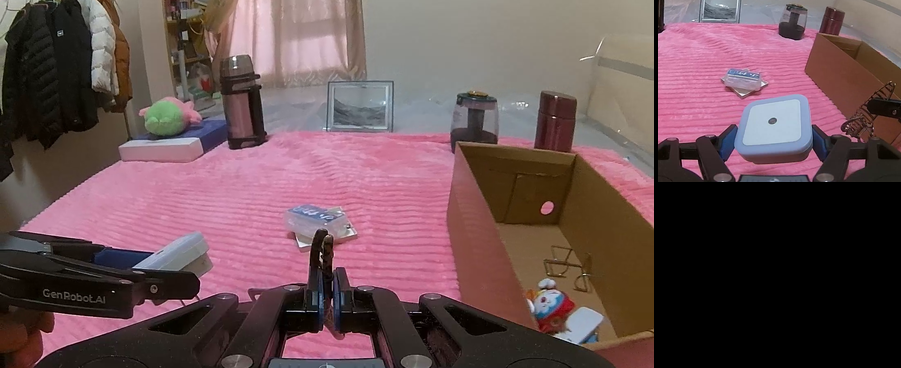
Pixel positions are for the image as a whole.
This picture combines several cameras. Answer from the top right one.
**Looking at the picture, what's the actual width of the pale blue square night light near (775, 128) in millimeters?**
58 millimeters

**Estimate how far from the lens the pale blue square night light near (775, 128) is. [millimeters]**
130 millimeters

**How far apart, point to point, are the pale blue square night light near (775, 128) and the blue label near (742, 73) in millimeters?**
291 millimeters

